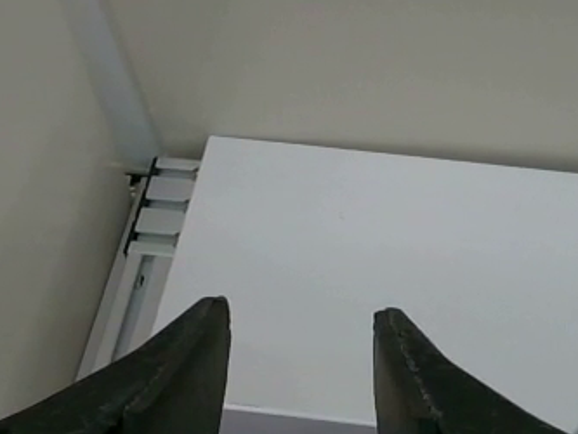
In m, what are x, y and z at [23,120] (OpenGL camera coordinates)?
(-0.144, 0.052, -0.379)

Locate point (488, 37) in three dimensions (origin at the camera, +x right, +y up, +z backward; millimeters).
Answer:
(120, 108, -407)

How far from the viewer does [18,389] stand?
39.4 cm

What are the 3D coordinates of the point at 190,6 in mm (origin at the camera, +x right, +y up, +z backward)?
(-60, 129, -428)

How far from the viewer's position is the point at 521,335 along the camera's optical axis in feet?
1.339

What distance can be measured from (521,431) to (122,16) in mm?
418

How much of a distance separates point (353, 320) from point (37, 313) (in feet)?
0.621

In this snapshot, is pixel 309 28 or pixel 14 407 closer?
pixel 14 407

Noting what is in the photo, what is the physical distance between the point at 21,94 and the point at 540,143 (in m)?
0.332

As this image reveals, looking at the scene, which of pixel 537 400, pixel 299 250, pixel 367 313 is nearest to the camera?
pixel 537 400

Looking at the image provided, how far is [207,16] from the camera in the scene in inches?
16.98

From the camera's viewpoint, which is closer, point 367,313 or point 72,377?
point 367,313

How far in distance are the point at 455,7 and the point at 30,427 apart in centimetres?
36.9

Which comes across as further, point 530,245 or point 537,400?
point 530,245

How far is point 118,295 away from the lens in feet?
1.515

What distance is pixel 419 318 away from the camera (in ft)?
1.370

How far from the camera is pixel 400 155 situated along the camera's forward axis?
0.494 m

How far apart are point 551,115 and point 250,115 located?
0.678 ft

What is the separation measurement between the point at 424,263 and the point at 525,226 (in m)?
0.077

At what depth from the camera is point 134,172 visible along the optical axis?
1.735 ft

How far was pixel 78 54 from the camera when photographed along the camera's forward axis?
43.7 centimetres

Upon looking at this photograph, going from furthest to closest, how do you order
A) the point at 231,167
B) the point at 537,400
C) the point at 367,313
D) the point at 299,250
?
the point at 231,167 → the point at 299,250 → the point at 367,313 → the point at 537,400

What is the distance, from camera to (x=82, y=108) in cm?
44.9
